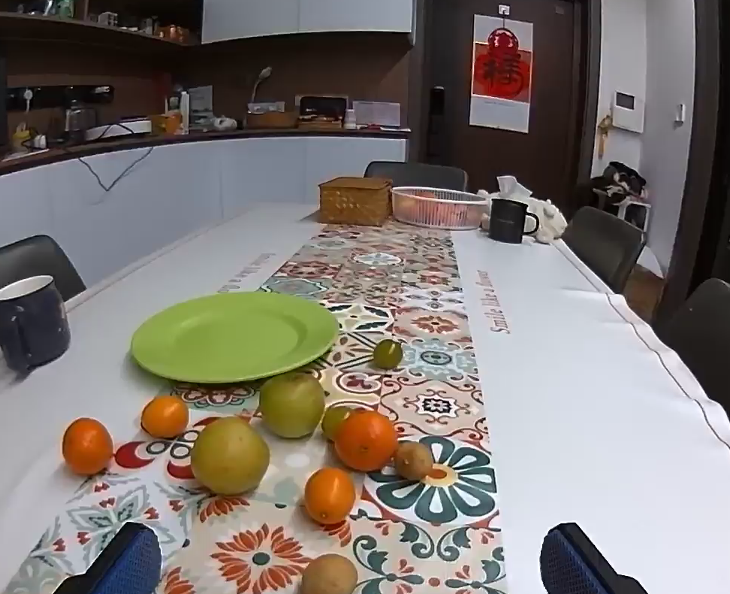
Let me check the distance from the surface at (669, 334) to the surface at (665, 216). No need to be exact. 1646 mm.
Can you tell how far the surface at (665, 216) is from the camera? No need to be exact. 1832 mm.
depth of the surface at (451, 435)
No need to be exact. 348 mm.
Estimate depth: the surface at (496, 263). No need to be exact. 857 mm.
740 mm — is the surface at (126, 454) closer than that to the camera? Yes.
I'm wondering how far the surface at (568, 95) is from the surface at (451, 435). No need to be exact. 2555 mm.
